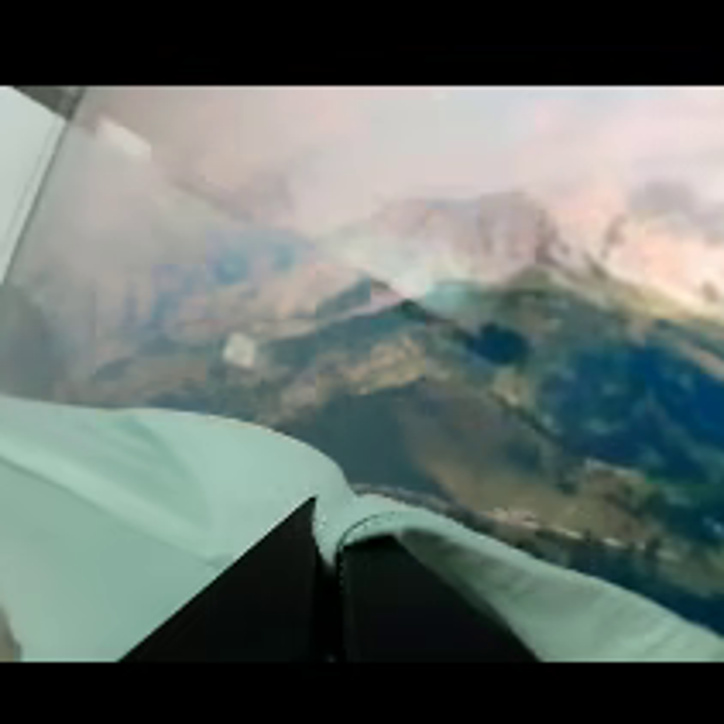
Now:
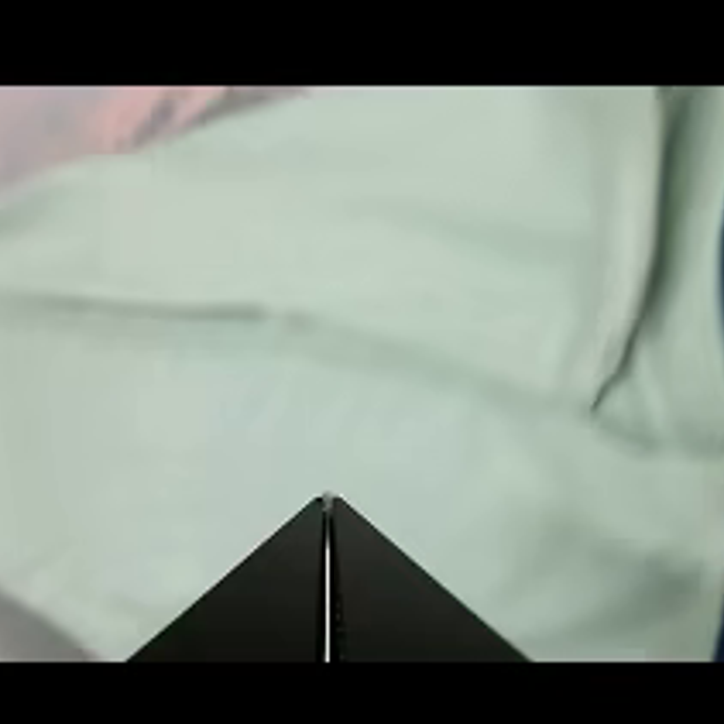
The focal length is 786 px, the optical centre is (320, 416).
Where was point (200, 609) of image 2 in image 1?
on the gripper
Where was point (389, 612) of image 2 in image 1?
on the gripper
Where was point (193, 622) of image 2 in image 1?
on the gripper
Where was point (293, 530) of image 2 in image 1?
on the gripper
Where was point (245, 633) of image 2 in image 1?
on the gripper
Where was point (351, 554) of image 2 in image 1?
on the gripper
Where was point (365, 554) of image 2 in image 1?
on the gripper
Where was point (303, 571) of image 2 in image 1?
on the gripper
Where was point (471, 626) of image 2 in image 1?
on the gripper
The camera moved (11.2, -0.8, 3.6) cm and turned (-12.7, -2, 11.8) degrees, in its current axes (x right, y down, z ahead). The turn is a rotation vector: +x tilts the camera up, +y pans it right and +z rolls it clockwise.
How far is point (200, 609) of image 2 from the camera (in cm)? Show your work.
Match in image 1: it moves with the camera, so can't triangulate
Depth by eye ≈ 11.7 cm
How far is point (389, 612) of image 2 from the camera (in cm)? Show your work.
Match in image 1: it moves with the camera, so can't triangulate
Depth by eye ≈ 11.6 cm
